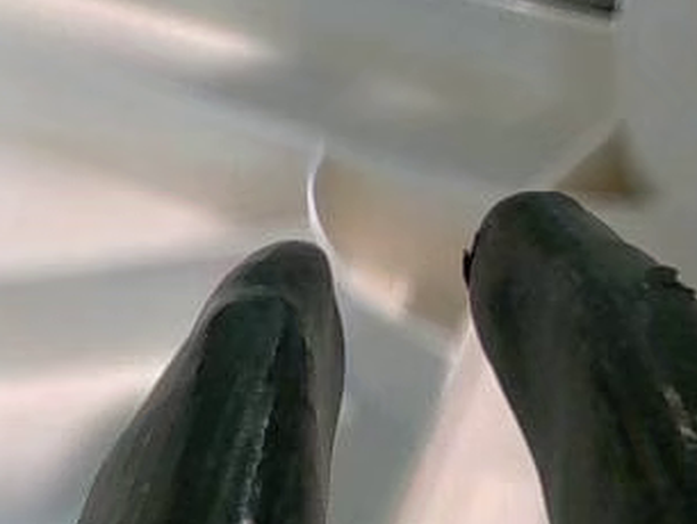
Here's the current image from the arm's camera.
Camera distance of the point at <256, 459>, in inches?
2.6

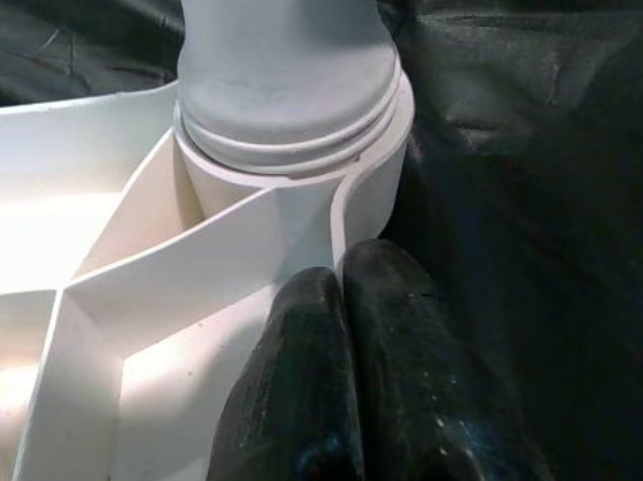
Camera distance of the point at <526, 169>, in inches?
6.9

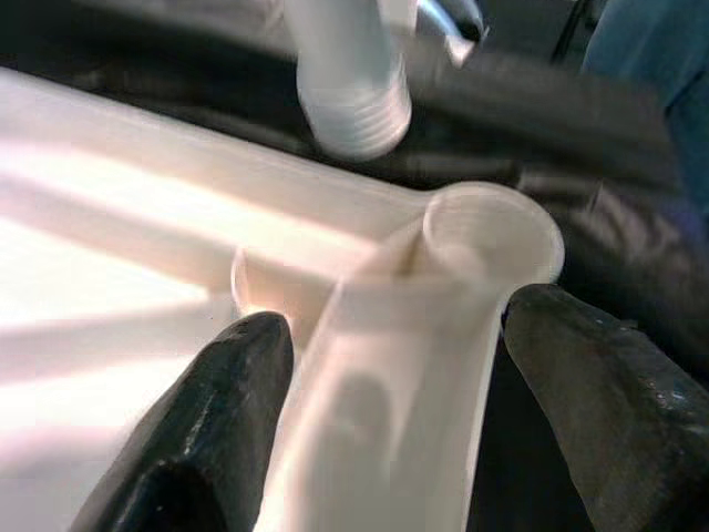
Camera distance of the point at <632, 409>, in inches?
2.6

